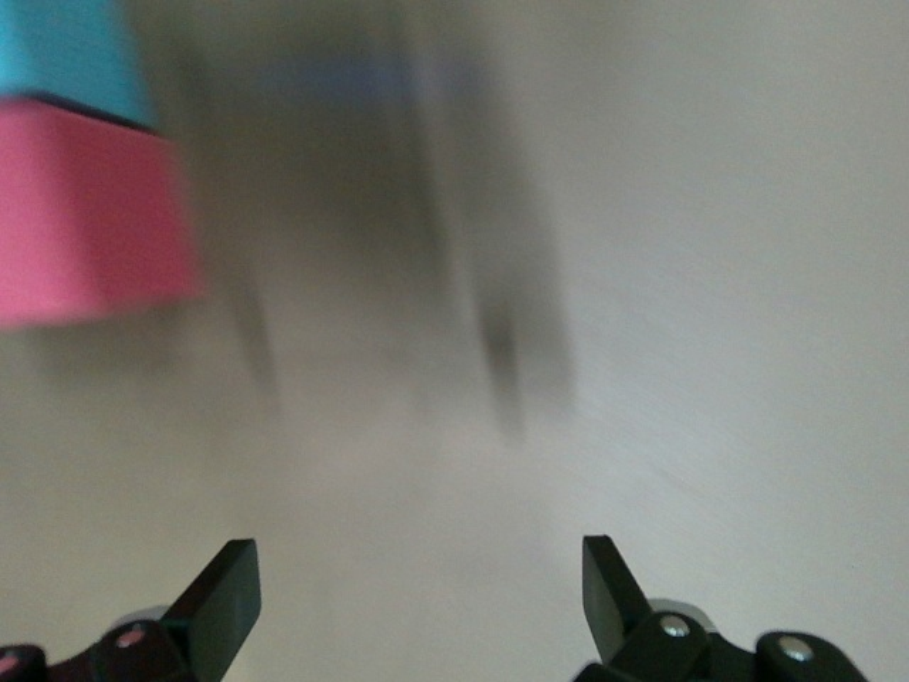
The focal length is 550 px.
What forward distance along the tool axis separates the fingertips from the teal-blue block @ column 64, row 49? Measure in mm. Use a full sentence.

The teal-blue block @ column 64, row 49 lies ahead of the gripper tips, along the gripper axis, by 21 mm.

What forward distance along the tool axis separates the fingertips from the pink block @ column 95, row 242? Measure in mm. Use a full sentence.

The pink block @ column 95, row 242 lies ahead of the gripper tips, along the gripper axis, by 9 mm.

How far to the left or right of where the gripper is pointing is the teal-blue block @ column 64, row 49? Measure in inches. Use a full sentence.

Lining my fingers up with the teal-blue block @ column 64, row 49 takes a sideways move of 4.3 in to the left.

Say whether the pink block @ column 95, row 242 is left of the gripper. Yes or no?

yes

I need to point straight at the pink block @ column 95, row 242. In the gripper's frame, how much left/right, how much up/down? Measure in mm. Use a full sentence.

To line the gripper up with the pink block @ column 95, row 242 in its own frame, it should move 96 mm to the left and 89 mm up.

